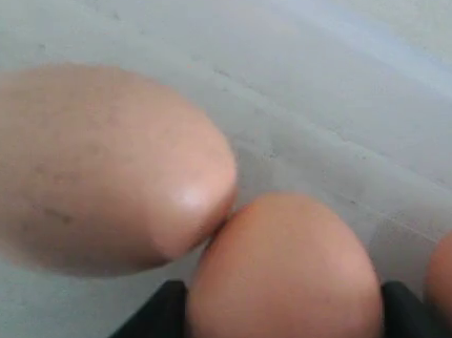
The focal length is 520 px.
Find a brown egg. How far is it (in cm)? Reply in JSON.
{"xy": [88, 171], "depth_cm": 9.0}
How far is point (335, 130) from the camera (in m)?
0.142
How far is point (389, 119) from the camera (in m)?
0.145
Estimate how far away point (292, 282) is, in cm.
9.4
